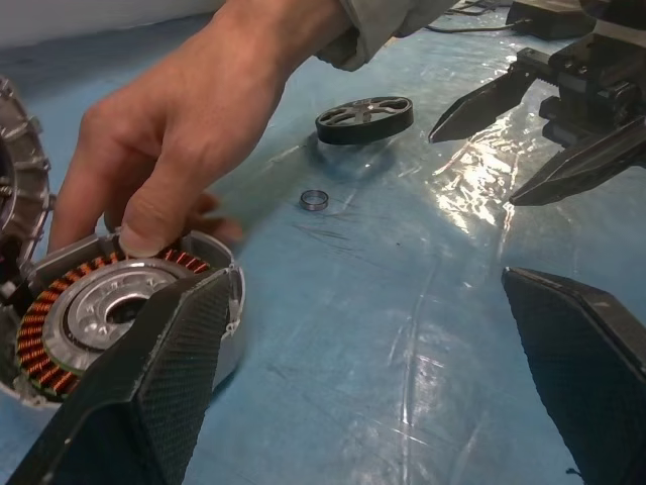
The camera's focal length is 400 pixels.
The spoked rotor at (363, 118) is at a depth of 30 centimeters.
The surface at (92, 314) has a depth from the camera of 15 centimeters.
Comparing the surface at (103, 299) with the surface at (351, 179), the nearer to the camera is the surface at (103, 299).
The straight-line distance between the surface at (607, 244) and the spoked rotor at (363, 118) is 19 centimeters.
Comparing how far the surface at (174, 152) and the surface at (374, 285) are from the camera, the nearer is the surface at (174, 152).
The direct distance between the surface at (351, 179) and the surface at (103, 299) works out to 19 centimeters.
